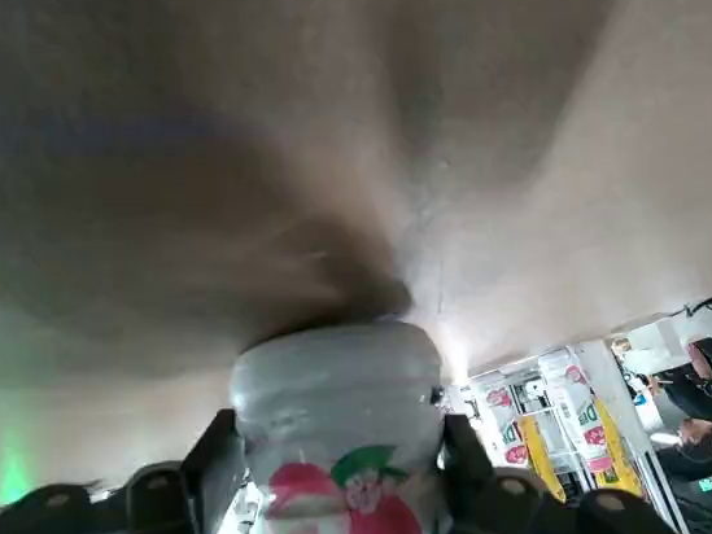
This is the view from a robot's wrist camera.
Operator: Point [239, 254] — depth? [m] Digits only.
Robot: 0.076
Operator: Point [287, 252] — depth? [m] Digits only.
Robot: 0.080
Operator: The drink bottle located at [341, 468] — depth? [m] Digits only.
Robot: 0.109
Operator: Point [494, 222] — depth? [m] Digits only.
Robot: 0.094
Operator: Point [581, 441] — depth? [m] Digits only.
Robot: 0.794
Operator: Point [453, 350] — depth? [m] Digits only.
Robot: 0.319
